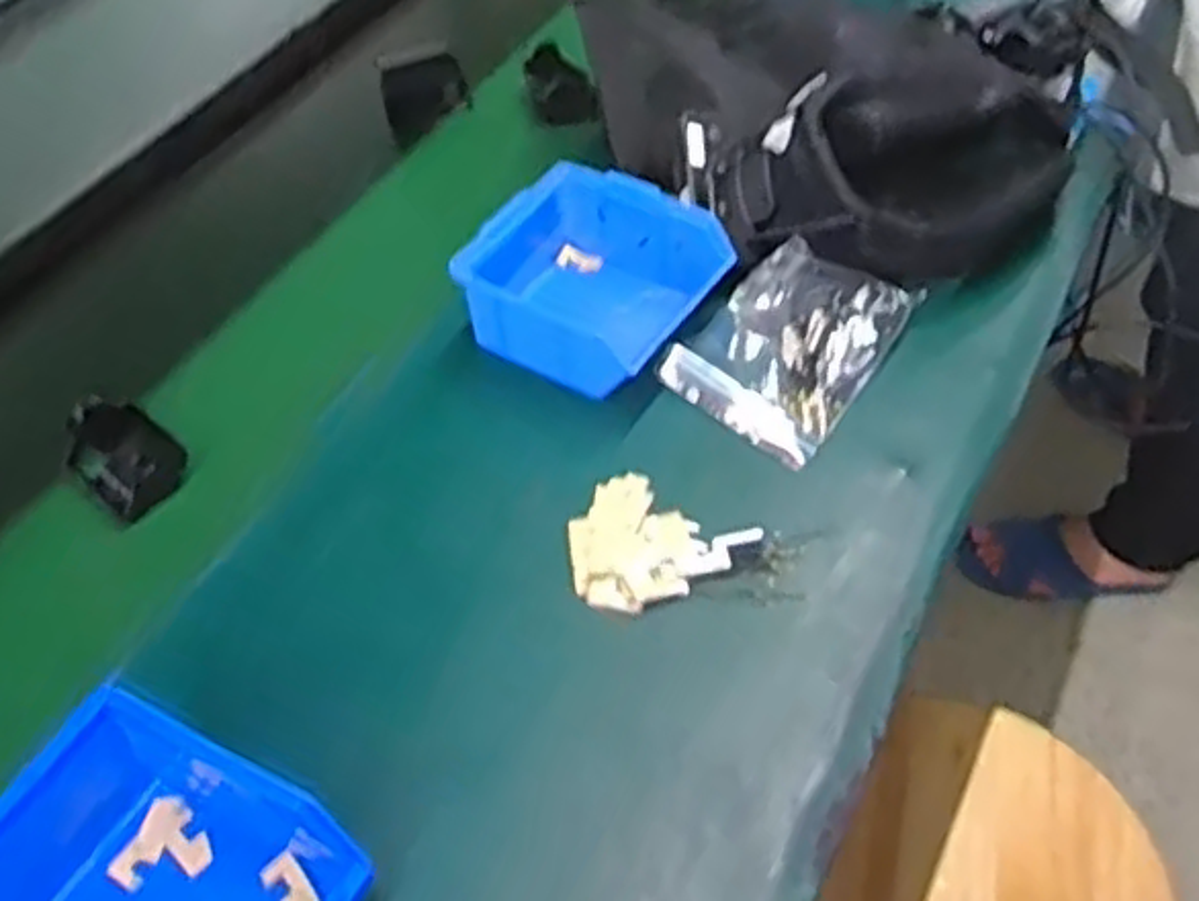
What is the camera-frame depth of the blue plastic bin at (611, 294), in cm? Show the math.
Opposite edges: (653, 184), (498, 356)
True size parallel to the image plane ~ 15.1 cm
Size in the image = sqrt((653 - 498)**2 + (356 - 184)**2) = 232 px
Focal length ~ 1150 px
Distance = focal length * true size / size in the image = 1150 * 15.1 / 232 = 74.8 cm
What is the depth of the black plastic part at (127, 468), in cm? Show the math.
Opposite edges: (76, 405), (167, 499)
True size parallel to the image plane ~ 7.8 cm
Size in the image = sqrt((167 - 76)**2 + (499 - 405)**2) = 131 px
Distance = focal length * true size / size in the image = 1150 * 7.8 / 131 = 68.5 cm
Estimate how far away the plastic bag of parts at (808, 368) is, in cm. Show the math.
Opposite edges: (850, 268), (739, 436)
True size parallel to the image plane ~ 12.8 cm
Size in the image = sqrt((850 - 739)**2 + (436 - 268)**2) = 201 px
Distance = focal length * true size / size in the image = 1150 * 12.8 / 201 = 73.2 cm
